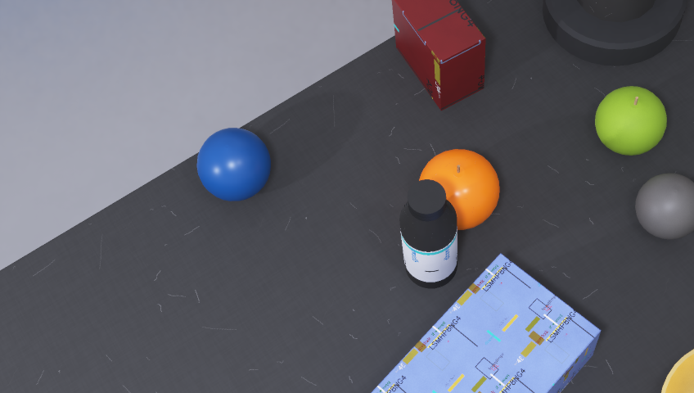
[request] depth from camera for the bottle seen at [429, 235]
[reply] Roughly 83.5 cm from the viewpoint.
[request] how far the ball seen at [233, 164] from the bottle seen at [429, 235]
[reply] Around 19.7 cm, point to point.
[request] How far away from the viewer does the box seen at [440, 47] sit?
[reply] Close to 93.7 cm.
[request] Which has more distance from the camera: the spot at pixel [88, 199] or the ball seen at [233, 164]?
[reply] the spot at pixel [88, 199]
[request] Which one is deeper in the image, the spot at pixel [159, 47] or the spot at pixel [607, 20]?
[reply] The spot at pixel [159, 47].
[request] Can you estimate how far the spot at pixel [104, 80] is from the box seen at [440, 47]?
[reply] 111.0 cm
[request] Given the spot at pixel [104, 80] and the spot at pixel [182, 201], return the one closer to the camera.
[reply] Looks like the spot at pixel [182, 201].
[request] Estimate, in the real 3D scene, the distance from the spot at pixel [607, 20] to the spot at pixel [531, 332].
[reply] Estimated: 32.9 cm.
